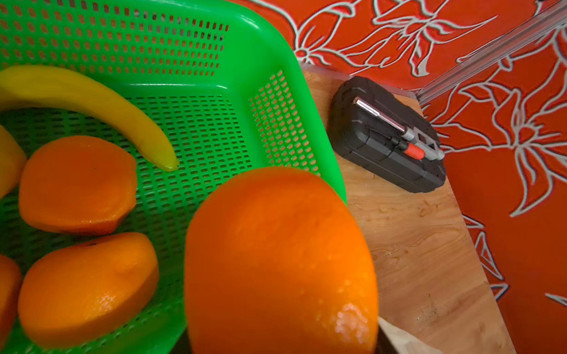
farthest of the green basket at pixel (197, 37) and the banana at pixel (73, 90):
the green basket
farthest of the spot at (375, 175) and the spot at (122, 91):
the spot at (375, 175)
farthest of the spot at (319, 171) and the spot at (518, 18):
the spot at (518, 18)
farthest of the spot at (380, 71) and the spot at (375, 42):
the spot at (380, 71)
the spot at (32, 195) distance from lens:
0.153 m
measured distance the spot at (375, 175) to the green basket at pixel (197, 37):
0.363 m
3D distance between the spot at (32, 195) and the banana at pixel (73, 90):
0.092 m
